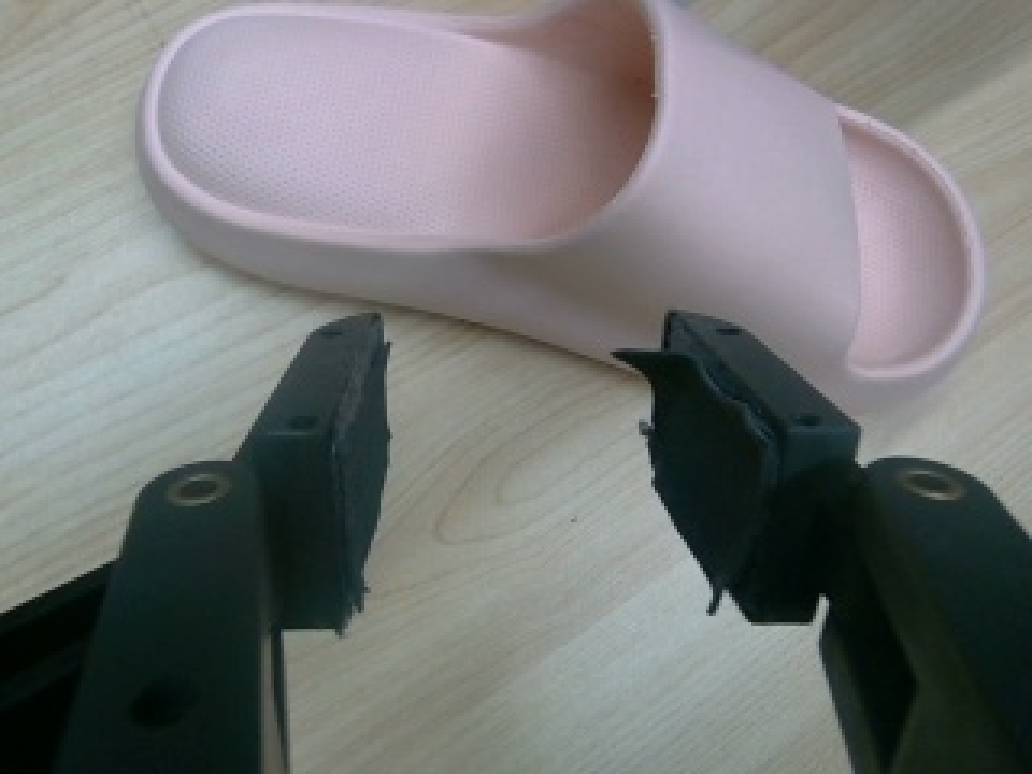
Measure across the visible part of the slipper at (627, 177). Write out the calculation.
True size ≈ 26.9 cm
Edges: (157, 66), (982, 262)
Size in pixels = sqrt((982 - 157)^2 + (262 - 66)^2) = 848 px
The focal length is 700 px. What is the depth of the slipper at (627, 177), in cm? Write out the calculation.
Distance = focal length * true size / size in pixels = 700 * 26.9 / 848 = 22.2 cm
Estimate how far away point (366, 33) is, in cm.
22.8
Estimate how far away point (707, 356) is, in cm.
9.9
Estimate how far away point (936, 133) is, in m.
0.262
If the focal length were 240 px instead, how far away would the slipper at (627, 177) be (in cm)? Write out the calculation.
Distance = focal length * true size / size in pixels = 240 * 26.9 / 848 = 7.6 cm
